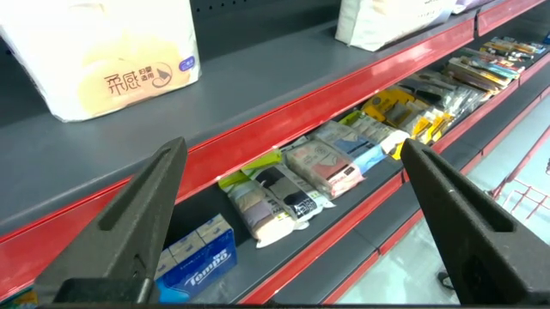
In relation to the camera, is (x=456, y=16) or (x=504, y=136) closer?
(x=456, y=16)

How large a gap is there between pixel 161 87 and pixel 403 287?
3.730 feet

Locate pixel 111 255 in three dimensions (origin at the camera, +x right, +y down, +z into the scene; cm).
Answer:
(-4.2, 2.4, 7.4)

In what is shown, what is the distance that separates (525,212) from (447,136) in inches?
34.65

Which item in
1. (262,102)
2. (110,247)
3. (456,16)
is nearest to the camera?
(110,247)

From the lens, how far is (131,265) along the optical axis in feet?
0.265

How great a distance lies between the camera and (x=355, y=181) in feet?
2.447

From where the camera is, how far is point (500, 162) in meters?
1.594

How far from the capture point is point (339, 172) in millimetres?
738

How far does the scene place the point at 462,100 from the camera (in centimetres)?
96.1

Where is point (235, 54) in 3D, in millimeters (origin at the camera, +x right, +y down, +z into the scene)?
(-51, -146, 381)

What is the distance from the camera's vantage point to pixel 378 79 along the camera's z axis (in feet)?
1.240

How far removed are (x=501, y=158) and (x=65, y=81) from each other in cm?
202.3

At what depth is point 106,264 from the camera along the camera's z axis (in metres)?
0.071

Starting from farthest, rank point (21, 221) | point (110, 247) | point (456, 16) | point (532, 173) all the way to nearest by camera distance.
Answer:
1. point (532, 173)
2. point (456, 16)
3. point (21, 221)
4. point (110, 247)

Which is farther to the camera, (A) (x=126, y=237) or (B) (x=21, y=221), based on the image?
(B) (x=21, y=221)

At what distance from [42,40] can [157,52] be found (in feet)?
0.289

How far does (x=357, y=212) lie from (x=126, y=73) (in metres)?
0.613

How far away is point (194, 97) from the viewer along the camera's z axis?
0.299 meters

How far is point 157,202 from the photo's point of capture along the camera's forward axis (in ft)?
0.333

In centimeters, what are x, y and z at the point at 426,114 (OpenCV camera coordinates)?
(48.0, -15.0, 88.4)

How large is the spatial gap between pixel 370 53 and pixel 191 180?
28.8 cm
